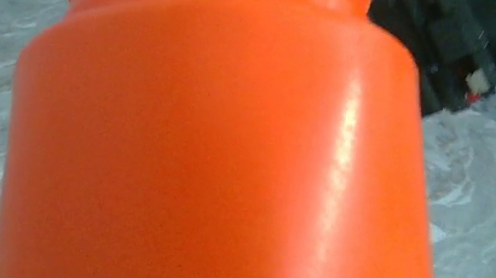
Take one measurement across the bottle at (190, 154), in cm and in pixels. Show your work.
True span ~ 5.4 cm
Opposite edges: (7, 154), (422, 154)
Span in the image = 422 - 7 = 415 px
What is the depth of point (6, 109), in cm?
41.1
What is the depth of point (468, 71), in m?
0.211
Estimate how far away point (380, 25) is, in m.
0.226
